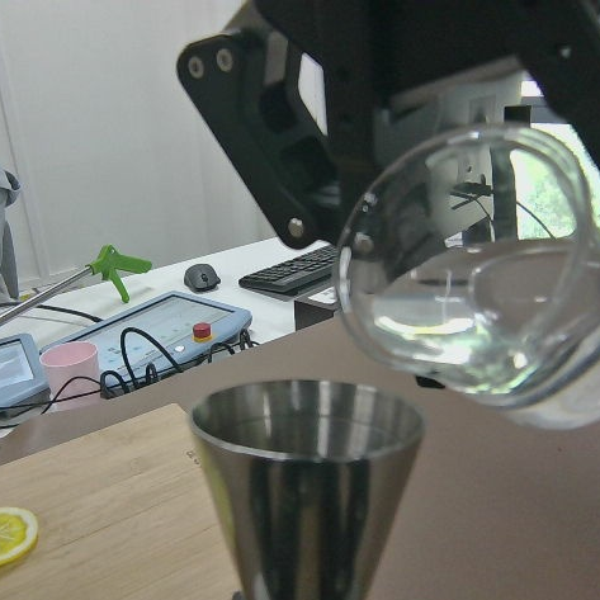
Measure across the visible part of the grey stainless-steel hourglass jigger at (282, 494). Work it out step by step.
True size ≈ 3.9 cm
Edge pixels: (211, 494), (402, 494)
Size in pixels = 402 - 211 = 191 px
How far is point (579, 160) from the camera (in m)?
0.137
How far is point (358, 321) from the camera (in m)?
0.162
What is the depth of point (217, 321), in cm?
98.3
